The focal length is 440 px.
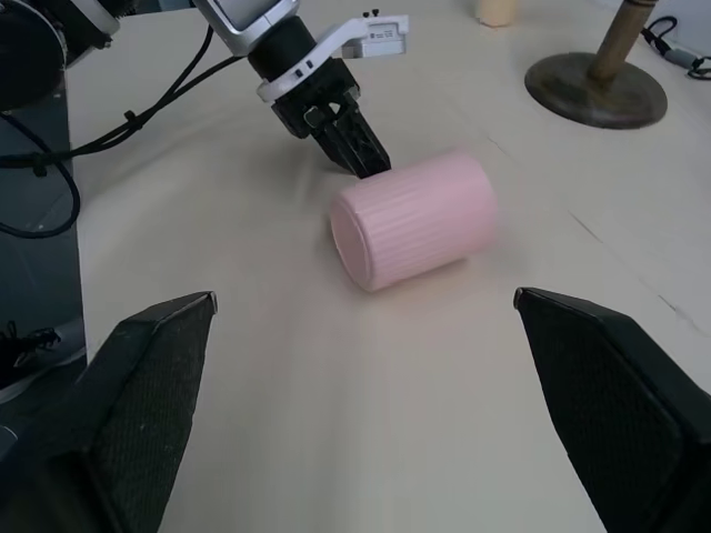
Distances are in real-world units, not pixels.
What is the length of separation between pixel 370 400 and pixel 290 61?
231mm

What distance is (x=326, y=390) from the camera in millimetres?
277

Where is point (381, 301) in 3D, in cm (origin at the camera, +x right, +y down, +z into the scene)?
(2.4, 2.5, 32.1)

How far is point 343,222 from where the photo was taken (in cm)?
29.7

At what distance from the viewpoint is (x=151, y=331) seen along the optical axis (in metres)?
0.072

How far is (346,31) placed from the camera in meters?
0.306

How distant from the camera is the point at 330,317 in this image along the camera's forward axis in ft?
1.022

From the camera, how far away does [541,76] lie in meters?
0.500

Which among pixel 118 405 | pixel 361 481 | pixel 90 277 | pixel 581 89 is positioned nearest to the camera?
pixel 118 405

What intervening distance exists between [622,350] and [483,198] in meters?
0.240

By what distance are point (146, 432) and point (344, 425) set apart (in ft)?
0.692

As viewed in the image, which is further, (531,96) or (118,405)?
(531,96)

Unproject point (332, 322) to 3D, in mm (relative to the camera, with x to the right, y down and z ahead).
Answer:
(-11, 39, 309)

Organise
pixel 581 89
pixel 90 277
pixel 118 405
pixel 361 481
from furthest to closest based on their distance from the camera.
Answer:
pixel 581 89
pixel 90 277
pixel 361 481
pixel 118 405

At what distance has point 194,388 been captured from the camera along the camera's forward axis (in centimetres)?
8.9

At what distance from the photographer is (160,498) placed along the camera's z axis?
0.231 ft

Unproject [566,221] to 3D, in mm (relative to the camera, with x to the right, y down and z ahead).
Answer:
(187, -39, 375)

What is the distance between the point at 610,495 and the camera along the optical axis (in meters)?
0.069

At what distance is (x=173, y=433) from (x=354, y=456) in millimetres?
195

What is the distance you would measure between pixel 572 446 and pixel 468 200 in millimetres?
229

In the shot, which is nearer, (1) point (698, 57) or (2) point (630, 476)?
(2) point (630, 476)

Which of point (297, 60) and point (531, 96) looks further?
point (531, 96)
